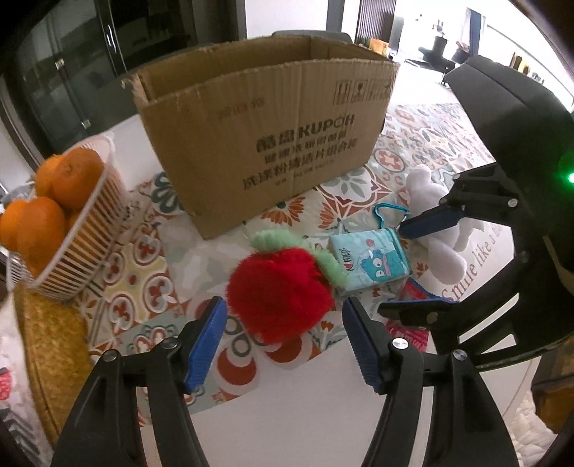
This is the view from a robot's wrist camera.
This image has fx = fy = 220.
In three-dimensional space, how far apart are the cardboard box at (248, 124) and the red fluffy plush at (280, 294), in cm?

Roughly 10.9cm.

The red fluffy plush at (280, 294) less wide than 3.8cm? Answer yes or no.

No.

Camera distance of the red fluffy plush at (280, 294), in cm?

Roughly 12.7cm.

